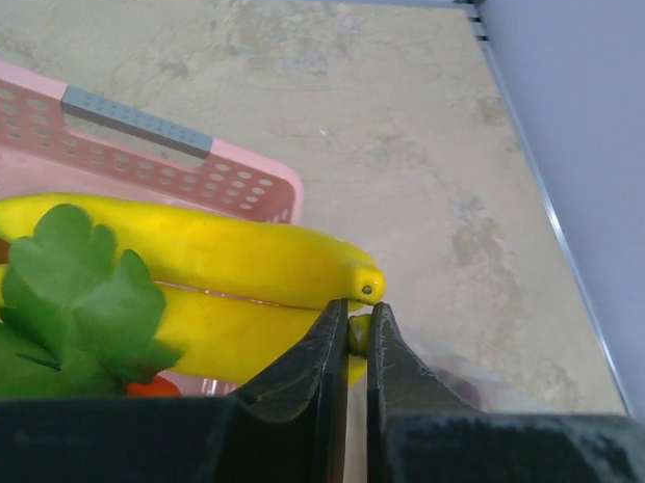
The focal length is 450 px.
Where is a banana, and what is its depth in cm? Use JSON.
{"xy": [282, 264], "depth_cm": 17.3}
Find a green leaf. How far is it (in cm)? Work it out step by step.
Pixel: (82, 301)
Opposite edges: (53, 355), (133, 253)
Apparent size = sqrt((133 - 53)^2 + (355 - 253)^2) = 130 px
Real size: about 5.4 cm
Depth = focal length * real size / apparent size = 450 * 5.4 / 130 = 18.7 cm
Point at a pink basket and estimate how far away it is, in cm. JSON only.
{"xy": [13, 151], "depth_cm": 28.8}
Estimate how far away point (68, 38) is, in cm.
33.2
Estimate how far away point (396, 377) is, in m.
0.083
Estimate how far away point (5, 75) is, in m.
0.234
